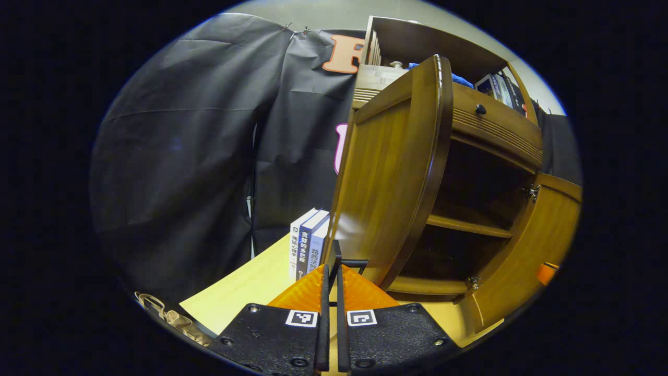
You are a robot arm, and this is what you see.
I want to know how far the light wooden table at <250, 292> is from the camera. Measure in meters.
Looks like 0.362 meters.
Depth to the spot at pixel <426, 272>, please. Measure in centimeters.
I'd estimate 47.2 centimeters.
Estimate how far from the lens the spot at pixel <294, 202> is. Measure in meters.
Roughly 0.759 meters from the viewpoint.
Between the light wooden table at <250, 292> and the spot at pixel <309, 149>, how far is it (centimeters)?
Somewhere around 64.6 centimeters.
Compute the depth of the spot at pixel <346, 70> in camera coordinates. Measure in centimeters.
The depth is 59.8 centimeters.
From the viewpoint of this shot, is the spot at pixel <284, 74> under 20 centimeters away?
no
